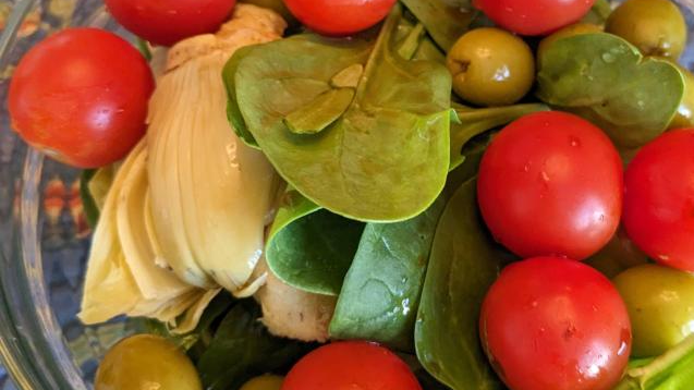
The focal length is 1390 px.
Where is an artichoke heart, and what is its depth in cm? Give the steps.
Position in the image: (184, 193)
Opposite edges: (149, 314), (242, 4)
Size in pixels = sqrt((242 - 149)^2 + (314 - 4)^2) = 324 px
Physical size ≈ 5.9 cm
Distance from the camera = focal length * physical size / size in pixels = 1390 * 5.9 / 324 = 25.3 cm
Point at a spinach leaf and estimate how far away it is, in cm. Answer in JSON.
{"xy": [458, 334], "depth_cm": 24.6}
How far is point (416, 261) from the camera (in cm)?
24.5
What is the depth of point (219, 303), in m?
0.266
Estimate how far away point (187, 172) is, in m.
0.246
